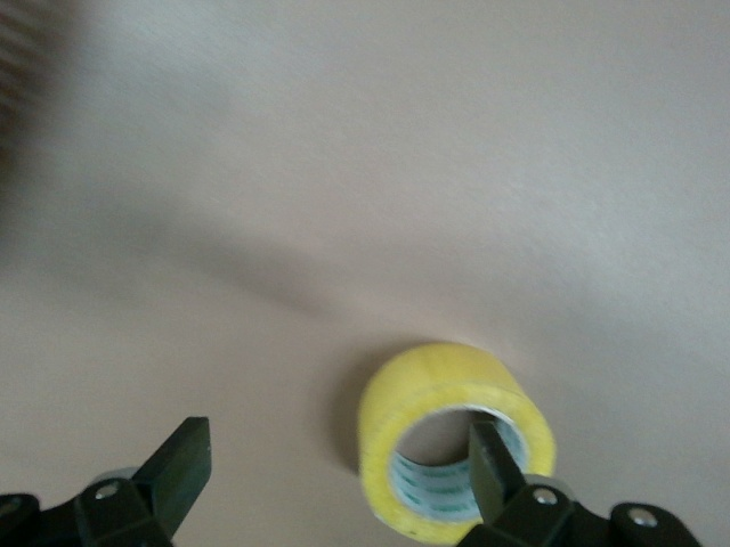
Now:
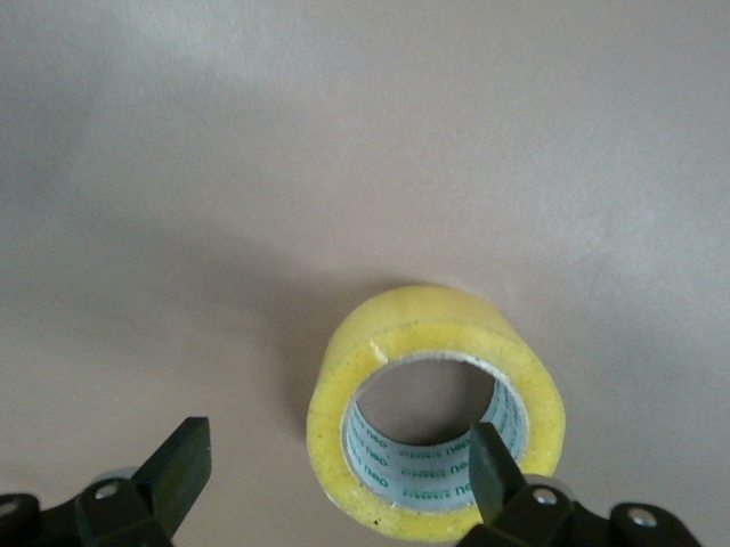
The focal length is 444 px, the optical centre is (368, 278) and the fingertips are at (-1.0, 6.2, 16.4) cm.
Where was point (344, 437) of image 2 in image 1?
[389, 470]
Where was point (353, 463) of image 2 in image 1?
[394, 488]
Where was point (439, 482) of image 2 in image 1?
[458, 497]
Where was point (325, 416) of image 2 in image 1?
[375, 456]
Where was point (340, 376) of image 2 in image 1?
[388, 426]
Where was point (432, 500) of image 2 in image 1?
[455, 512]
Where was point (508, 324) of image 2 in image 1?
[510, 375]
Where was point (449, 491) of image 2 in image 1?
[466, 504]
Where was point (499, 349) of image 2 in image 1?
[506, 401]
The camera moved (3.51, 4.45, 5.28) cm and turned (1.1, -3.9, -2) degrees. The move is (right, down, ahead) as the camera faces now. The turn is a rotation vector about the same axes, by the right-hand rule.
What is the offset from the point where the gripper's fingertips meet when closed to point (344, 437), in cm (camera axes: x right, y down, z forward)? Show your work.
Match in image 1: (389, 470)
Lens distortion: small
Corrected for the turn = (389, 470) rotated by (-1.1, 3.9, 2) degrees = (413, 482)
Disparity in x = 413 - 344 = 69 px
Pixels from centre = 413 - 368 = 45 px
Depth = (focal length · move right - pixels from centre · move ahead) / disparity = (444 · 3.51 - 45 · 5.28) / 69 = (1558.44 - 237.6) / 69 = 1320.84 / 69 = 19.1 cm
Right of the camera = (x - centre x) · depth / focal length = (344 - 368) · 19.1 / 444 = -1.0 cm
Down from the camera = (y - centre y) · depth / focal length = (437 - 278) · 19.1 / 444 = 6.8 cm
From the fingertips = (right, down, depth) - fingertips = (-1.0, 6.8, 19.1) - (-1.0, 6.2, 16.4) = (0.0, 0.6, 2.7) cm
Between the fingers? no
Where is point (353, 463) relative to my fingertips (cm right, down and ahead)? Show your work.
Match in image 1: (394, 488)
Lens distortion: small
Corrected for the turn = (394, 488) rotated by (-1.1, 3.9, 2) degrees = (417, 501)
Disparity in x = 417 - 353 = 64 px
Pixels from centre = 417 - 368 = 49 px
Depth = (focal length · move right - pixels from centre · move ahead) / disparity = (444 · 3.51 - 49 · 5.28) / 64 = (1558.44 - 258.72) / 64 = 1299.72 / 64 = 20.3 cm
Right of the camera = (x - centre x) · depth / focal length = (353 - 368) · 20.3 / 444 = -0.7 cm
Down from the camera = (y - centre y) · depth / focal length = (463 - 278) · 20.3 / 444 = 8.5 cm
From the fingertips = (right, down, depth) - fingertips = (-0.7, 8.5, 20.3) - (-1.0, 6.2, 16.4) = (0.3, 2.3, 3.9) cm
Between the fingers? no
